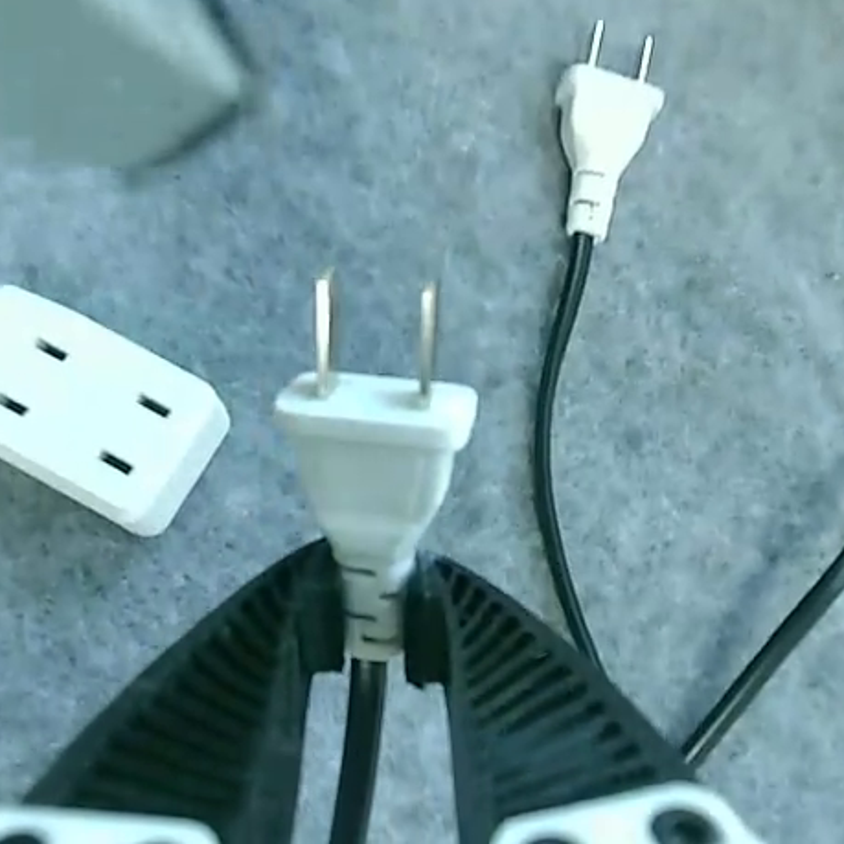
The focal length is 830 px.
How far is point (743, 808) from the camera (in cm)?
16.8
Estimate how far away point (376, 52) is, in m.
0.195
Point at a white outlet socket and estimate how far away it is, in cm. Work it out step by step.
Location: (70, 431)
Edges: (25, 473), (105, 330)
Size in the image = √((105 - 25)² + (473 - 330)²) = 164 px
Real size ≈ 2.9 cm
Depth = focal length · real size / size in the image = 830 · 2.9 / 164 = 14.7 cm
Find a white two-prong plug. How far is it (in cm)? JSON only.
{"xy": [376, 431], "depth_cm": 9.7}
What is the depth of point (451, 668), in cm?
10.0
